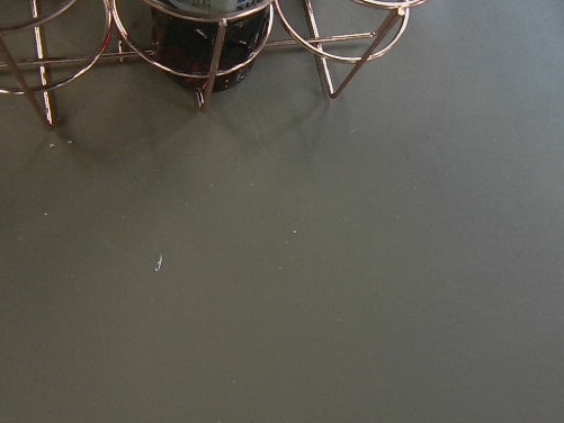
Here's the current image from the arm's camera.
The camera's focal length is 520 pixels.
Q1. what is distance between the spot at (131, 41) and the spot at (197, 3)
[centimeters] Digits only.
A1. 6.5

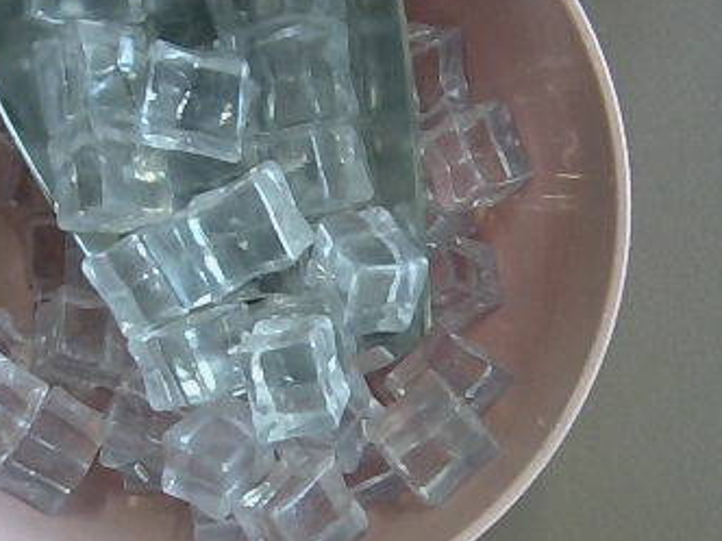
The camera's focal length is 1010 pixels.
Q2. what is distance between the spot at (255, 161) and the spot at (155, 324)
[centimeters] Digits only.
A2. 4.7

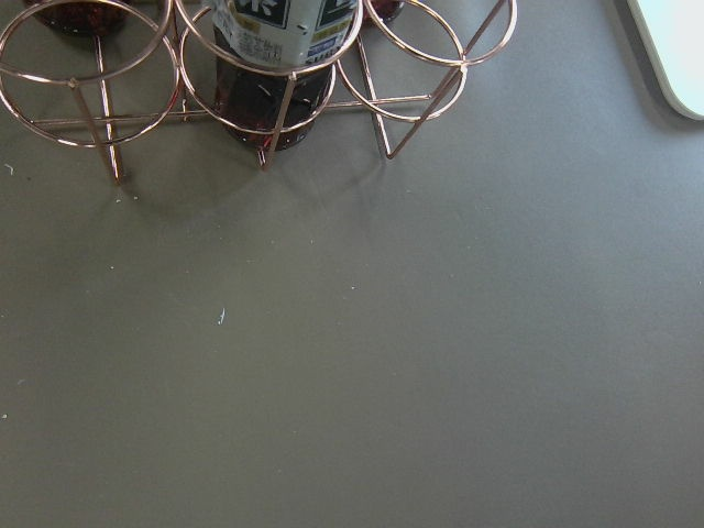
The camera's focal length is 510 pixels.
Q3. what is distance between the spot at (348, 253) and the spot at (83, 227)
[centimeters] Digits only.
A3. 16.1

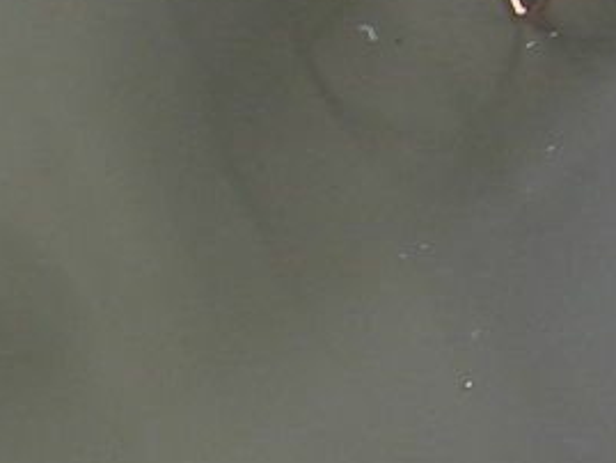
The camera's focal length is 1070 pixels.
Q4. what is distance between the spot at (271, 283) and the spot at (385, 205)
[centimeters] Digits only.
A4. 5.2

